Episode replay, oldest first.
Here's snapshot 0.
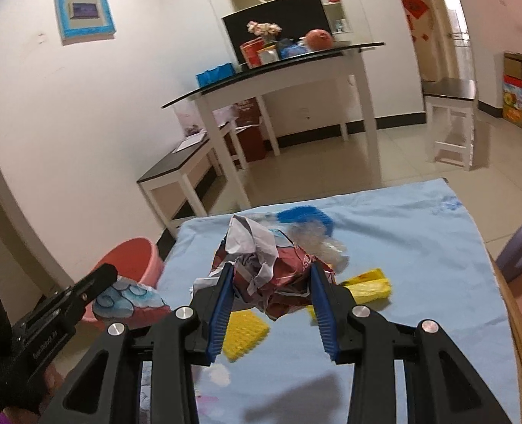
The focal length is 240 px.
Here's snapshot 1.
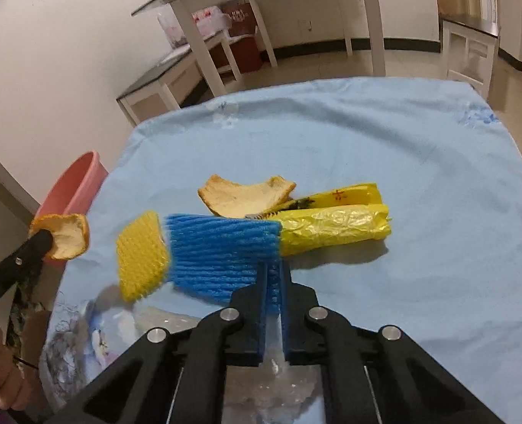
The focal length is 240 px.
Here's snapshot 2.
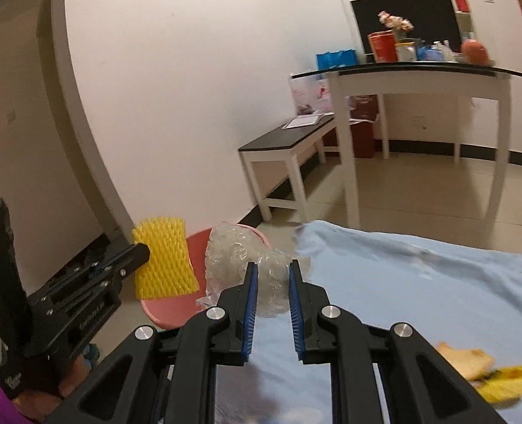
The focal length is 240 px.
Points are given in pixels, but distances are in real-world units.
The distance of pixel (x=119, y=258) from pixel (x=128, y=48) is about 0.9 meters.
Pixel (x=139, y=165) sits 0.8 meters from the camera.
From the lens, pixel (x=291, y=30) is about 1.4 meters away.
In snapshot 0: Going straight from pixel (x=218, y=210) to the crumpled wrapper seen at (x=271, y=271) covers 1.5 meters.
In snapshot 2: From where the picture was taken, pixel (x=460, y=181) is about 1.1 meters away.
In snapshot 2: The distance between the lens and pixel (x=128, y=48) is 0.6 meters.
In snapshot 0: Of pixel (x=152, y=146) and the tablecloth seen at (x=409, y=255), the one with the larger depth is pixel (x=152, y=146).
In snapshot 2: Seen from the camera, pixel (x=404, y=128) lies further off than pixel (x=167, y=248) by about 1.3 meters.
